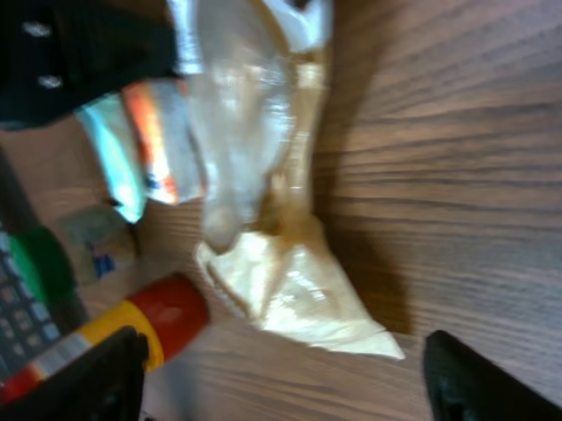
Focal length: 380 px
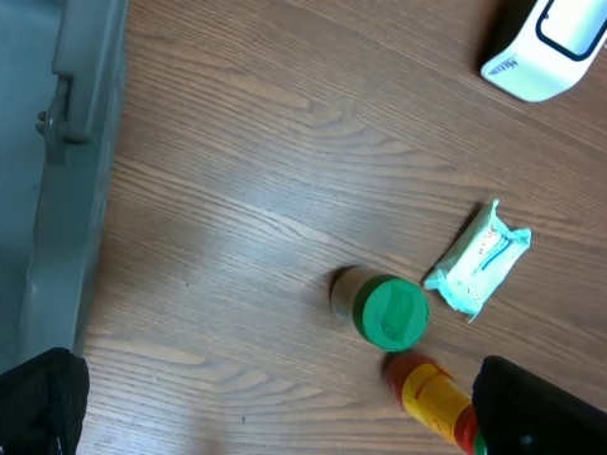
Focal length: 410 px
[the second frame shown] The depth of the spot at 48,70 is 0.355 meters.
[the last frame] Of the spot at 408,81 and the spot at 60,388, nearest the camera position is the spot at 60,388.
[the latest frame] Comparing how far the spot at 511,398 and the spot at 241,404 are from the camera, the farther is the spot at 241,404.
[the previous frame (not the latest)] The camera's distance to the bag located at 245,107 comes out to 0.153 meters.
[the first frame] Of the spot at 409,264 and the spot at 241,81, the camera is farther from the spot at 409,264.
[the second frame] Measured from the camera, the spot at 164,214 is 0.393 meters away.
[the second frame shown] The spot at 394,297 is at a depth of 0.370 meters.
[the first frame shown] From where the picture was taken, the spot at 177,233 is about 0.305 meters away.
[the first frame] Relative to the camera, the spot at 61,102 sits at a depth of 0.172 meters.
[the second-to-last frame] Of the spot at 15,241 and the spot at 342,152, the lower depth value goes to the spot at 342,152.
